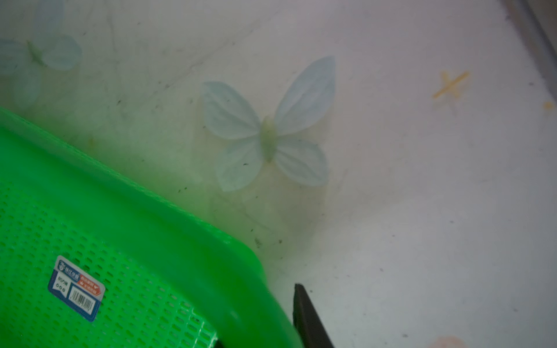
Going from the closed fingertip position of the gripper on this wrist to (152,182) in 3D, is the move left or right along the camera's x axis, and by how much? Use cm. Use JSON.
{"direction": "left", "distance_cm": 10.1}

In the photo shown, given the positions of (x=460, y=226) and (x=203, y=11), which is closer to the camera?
(x=460, y=226)

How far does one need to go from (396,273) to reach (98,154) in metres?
0.256

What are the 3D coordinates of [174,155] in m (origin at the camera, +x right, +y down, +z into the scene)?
(-0.081, -0.022, 0.160)

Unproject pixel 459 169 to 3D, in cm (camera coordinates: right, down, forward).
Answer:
(11.9, -0.9, 12.5)

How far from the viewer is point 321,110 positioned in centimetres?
13.8

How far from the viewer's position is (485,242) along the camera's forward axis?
0.404ft

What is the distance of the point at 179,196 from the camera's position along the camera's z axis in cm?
16.0

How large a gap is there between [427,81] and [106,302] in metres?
0.284

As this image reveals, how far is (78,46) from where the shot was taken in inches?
6.93

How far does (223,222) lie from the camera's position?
153 mm

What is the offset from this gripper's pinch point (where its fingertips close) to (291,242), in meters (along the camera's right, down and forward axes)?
(0.014, -0.010, 0.050)

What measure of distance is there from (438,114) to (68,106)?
11.83 inches

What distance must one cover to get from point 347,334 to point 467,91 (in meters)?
0.171

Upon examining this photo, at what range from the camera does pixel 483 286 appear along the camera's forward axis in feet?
0.406

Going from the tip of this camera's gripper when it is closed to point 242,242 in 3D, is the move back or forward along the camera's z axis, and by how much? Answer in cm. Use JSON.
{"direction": "forward", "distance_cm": 5.6}

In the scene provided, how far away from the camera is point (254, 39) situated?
0.478 feet

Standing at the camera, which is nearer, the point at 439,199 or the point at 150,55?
the point at 439,199

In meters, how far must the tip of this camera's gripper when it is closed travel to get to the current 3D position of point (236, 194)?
0.076

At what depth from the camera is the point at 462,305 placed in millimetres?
126

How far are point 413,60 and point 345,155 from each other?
0.072 meters

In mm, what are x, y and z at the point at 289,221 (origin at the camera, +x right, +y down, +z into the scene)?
(12, 26, 144)

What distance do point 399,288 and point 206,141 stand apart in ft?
0.560

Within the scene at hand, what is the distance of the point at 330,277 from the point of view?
0.458 feet
